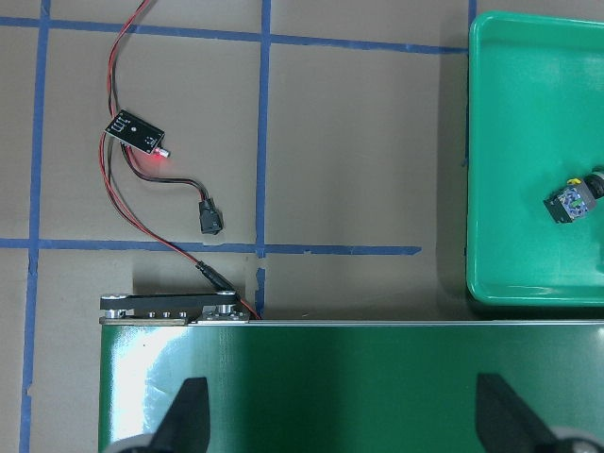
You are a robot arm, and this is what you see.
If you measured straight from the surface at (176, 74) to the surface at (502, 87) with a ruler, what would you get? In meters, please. 0.38 meters
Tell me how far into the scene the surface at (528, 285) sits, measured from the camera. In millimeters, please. 516 millimeters
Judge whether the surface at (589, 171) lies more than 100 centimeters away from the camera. no
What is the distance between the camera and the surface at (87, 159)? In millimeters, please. 473 millimeters
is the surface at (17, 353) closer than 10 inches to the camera no
